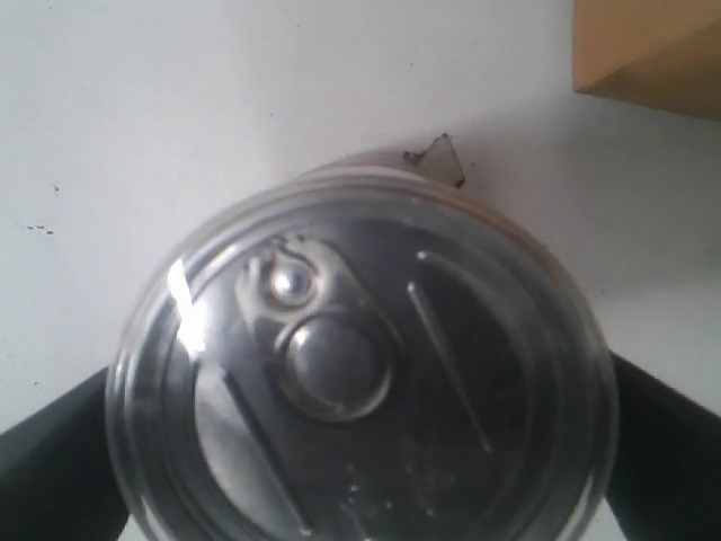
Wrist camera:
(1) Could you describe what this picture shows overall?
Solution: A round can with a shiny silver pull-tab lid is seen from above, standing on a white surface with a few dark specks. Part of a tan-brown object shows in the top right corner, and dark blurry shapes, likely the gripper's fingers, are at the lower left and right edges.
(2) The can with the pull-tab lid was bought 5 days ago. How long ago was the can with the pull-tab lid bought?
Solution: 5 days ago
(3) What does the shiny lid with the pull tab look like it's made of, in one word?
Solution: Metal
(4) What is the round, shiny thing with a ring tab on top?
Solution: A can
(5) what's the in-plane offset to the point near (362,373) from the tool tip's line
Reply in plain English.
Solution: The offset is 0in left and 1in up.
